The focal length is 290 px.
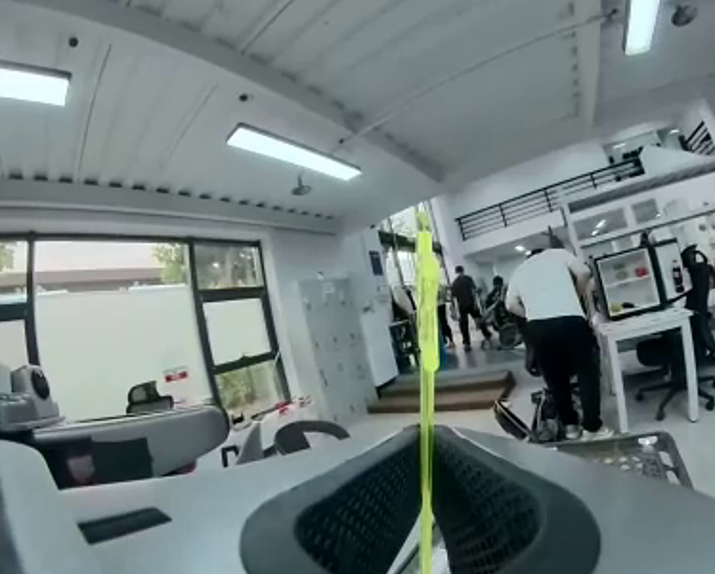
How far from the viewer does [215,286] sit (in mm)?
3479

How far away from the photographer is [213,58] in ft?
4.48

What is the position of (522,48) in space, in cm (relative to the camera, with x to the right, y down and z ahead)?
(112.1, -182.5, 155.7)

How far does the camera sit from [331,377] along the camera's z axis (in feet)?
11.25

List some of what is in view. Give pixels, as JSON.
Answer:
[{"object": "star stick", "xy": [425, 377]}]

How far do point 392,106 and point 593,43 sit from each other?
5.404 ft

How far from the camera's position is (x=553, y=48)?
1505 millimetres

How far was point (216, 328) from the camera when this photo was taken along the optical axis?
3379 mm

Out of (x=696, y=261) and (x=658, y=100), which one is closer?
(x=696, y=261)

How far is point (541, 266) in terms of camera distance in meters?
1.67

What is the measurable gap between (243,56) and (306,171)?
1.56m

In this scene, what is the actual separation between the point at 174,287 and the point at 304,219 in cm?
193.0

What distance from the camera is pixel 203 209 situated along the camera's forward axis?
10.305 ft

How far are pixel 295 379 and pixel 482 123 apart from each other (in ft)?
12.16

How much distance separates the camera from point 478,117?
7.946ft

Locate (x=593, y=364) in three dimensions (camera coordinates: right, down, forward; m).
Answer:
(1.521, 0.527, 1.448)

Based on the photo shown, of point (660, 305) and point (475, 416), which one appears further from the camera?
point (475, 416)

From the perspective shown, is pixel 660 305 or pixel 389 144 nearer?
pixel 660 305
